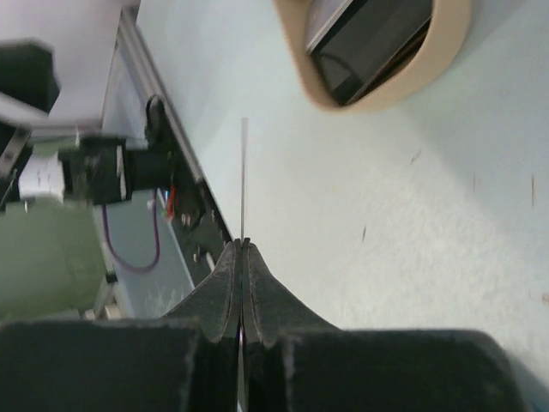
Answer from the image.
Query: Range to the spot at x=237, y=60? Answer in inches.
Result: 15.2 inches
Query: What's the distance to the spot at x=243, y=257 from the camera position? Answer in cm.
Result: 11.9 centimeters
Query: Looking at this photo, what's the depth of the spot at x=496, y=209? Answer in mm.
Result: 217 millimeters
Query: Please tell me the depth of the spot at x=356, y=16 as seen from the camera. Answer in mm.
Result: 231 millimeters
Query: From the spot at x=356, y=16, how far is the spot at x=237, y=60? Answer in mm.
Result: 182 millimeters
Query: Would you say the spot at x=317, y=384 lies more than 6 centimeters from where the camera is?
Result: Nope
